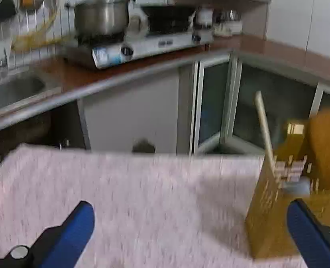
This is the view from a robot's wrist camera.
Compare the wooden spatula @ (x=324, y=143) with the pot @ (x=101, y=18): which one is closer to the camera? The wooden spatula.
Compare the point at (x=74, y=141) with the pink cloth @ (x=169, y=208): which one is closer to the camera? The pink cloth @ (x=169, y=208).
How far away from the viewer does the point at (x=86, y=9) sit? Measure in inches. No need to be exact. 34 in.
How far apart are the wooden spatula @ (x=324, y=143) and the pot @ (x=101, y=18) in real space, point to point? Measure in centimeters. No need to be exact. 92 cm.
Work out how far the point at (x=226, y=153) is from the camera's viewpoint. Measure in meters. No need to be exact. 1.63 m.
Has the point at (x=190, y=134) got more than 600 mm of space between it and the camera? Yes.
